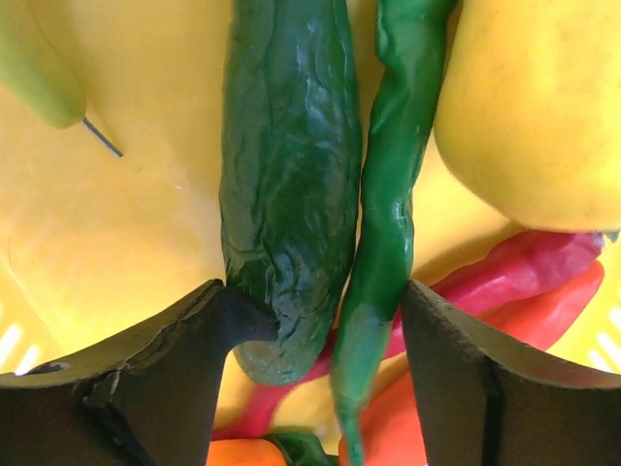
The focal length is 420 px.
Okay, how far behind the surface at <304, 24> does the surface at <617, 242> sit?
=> about 8.0 centimeters
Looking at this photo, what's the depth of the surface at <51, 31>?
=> about 11.6 centimeters
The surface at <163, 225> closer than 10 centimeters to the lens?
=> no
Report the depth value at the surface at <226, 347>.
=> about 13.6 centimeters
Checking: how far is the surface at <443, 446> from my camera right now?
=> about 9.5 centimeters
